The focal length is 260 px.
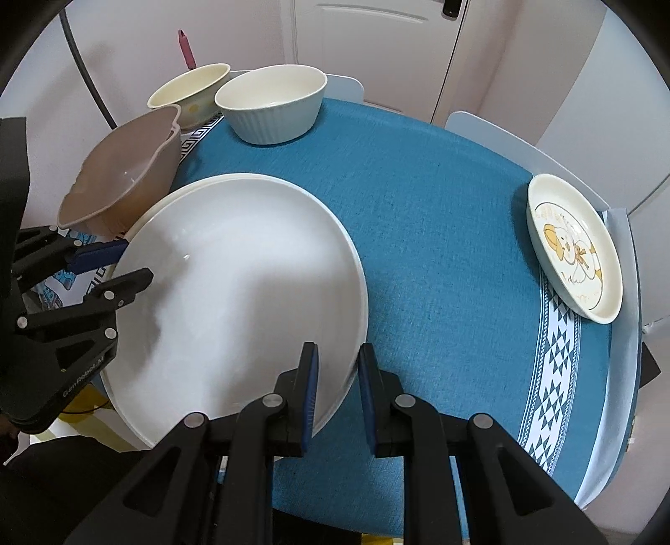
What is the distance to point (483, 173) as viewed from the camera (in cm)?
22.7

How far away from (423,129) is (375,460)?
317 millimetres

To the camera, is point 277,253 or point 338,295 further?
point 277,253

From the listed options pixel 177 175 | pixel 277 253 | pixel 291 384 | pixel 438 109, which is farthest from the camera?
pixel 438 109

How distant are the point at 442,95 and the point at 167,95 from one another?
1.174m

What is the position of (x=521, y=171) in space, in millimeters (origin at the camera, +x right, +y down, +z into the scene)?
(226, -136, 233)

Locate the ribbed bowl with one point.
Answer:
(272,105)

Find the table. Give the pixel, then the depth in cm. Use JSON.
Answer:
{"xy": [440, 234], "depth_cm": 19.7}

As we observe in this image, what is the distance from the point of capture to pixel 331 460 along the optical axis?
13.7 cm

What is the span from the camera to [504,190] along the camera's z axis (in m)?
0.221

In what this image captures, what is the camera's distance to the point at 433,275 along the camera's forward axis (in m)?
0.184

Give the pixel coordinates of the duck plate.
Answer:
(573, 246)

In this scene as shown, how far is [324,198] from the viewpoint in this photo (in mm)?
204

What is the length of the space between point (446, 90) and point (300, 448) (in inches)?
52.60

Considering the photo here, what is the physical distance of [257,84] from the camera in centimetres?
21.6

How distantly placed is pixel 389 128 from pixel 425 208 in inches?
4.41

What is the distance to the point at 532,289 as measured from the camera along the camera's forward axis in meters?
0.184

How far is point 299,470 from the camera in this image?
0.134 metres

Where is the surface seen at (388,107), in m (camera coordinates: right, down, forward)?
(0.273, -0.907, 1.093)

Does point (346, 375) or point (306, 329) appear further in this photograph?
point (306, 329)
